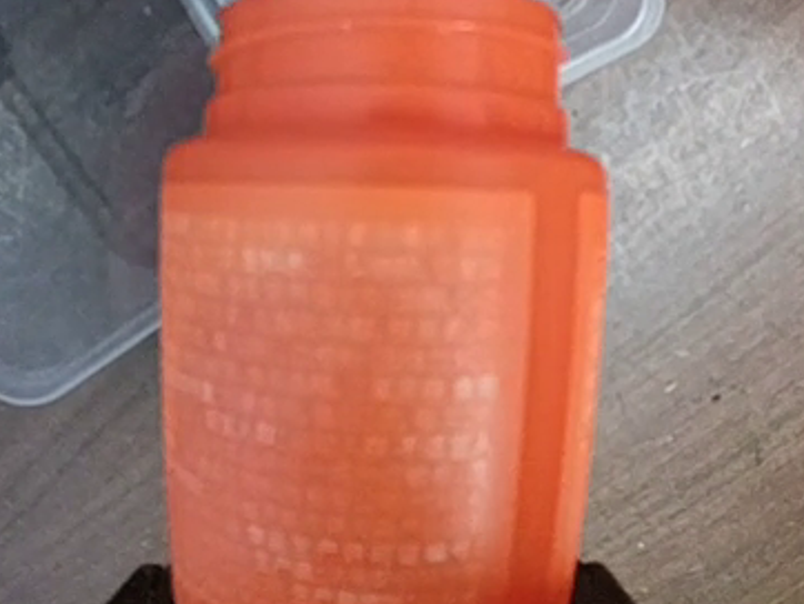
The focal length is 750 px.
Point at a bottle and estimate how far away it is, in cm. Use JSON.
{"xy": [387, 218], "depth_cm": 6.4}
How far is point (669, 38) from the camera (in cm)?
13.3
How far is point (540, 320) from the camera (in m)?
0.068
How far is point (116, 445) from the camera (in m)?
0.163
